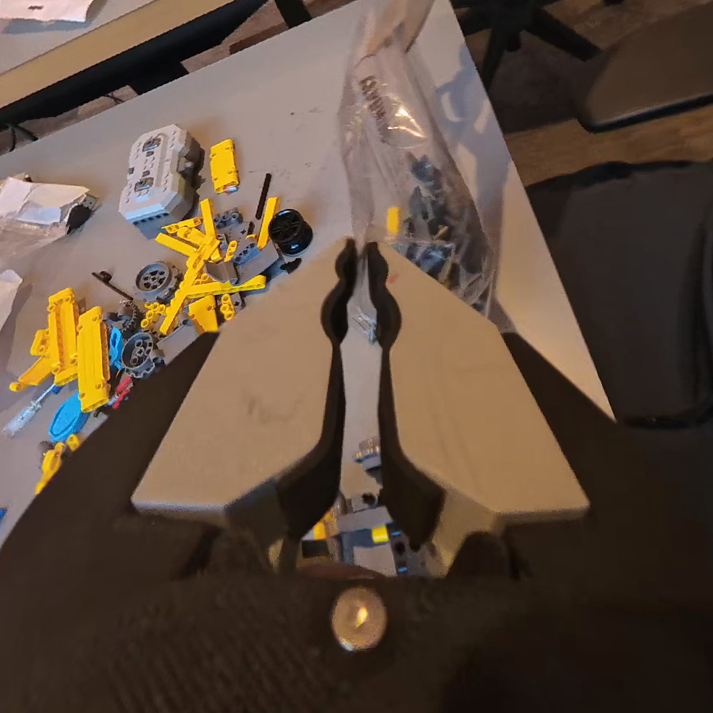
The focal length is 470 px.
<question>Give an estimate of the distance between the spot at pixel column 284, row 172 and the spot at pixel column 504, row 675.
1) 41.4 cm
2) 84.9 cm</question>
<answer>1</answer>
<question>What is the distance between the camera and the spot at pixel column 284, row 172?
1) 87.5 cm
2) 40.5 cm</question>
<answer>2</answer>
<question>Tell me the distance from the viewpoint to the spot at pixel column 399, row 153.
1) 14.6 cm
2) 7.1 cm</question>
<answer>1</answer>
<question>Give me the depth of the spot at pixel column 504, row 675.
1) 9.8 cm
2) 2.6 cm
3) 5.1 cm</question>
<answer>3</answer>
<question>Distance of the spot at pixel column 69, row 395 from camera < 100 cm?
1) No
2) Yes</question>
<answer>2</answer>
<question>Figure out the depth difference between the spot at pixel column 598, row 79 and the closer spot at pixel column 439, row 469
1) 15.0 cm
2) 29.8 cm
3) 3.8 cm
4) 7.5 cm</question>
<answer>2</answer>
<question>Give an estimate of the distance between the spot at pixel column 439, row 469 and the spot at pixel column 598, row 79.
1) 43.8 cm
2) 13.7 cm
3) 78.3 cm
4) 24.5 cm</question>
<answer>1</answer>
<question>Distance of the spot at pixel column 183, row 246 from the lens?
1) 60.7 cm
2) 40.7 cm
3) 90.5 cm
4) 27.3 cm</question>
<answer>2</answer>
